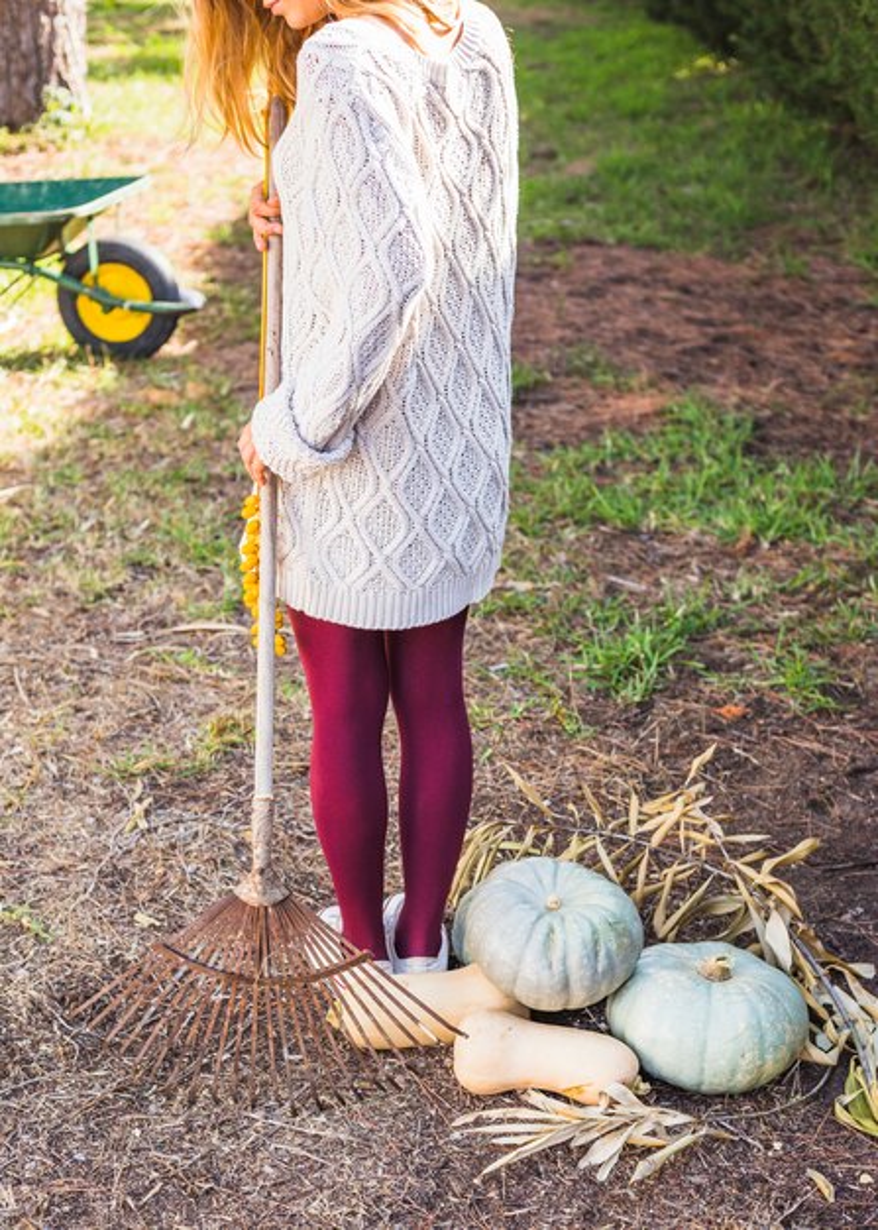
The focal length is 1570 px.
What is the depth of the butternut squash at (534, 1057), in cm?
253.1
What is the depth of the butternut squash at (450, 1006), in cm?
263.1
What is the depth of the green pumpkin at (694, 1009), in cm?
251.8
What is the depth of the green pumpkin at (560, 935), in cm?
257.8
